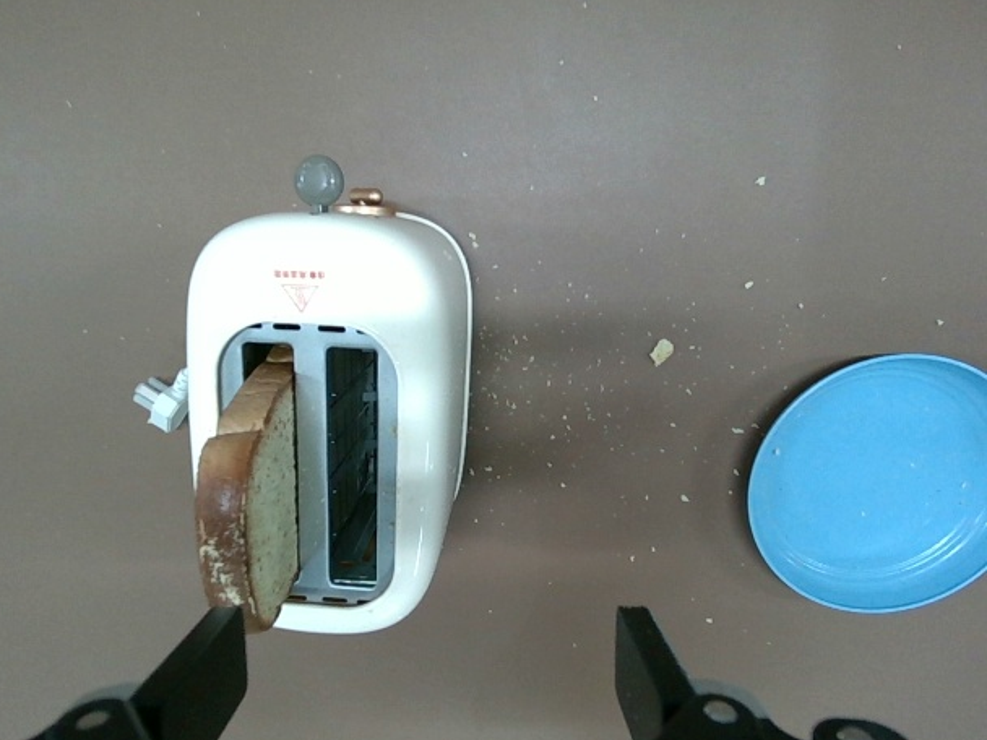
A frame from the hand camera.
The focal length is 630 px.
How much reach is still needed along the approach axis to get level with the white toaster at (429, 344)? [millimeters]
144 mm

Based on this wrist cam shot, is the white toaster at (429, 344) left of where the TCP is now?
yes

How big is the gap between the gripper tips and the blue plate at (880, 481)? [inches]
17.0 in

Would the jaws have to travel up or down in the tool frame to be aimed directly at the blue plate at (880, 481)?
down

